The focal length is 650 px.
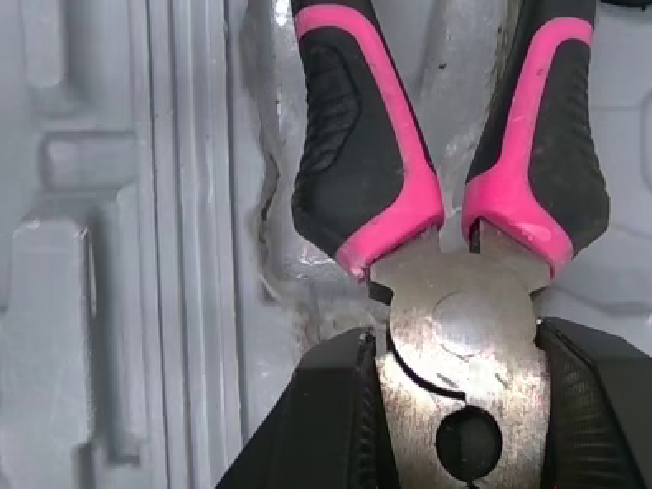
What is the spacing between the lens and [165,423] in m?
0.14

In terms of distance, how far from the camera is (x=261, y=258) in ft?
0.48

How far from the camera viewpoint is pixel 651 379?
68 millimetres

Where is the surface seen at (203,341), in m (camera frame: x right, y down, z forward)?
(-0.025, 0.021, 0.141)

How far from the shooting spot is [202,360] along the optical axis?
0.463 feet

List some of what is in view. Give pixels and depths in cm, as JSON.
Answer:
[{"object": "pliers", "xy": [459, 314], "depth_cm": 8.8}]

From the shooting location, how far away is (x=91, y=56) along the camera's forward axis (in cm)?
15.1

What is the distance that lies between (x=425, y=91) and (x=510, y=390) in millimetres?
83

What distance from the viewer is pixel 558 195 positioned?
3.58 inches

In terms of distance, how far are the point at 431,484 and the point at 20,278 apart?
102mm

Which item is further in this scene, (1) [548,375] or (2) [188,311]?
(2) [188,311]

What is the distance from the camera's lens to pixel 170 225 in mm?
142

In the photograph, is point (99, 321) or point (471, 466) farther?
point (99, 321)

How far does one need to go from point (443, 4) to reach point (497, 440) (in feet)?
0.34

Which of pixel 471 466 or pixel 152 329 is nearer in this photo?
pixel 471 466

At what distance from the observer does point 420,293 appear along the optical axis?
0.09 m

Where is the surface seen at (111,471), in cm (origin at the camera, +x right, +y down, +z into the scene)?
(-4.6, 5.0, 14.4)

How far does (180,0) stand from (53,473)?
0.344ft
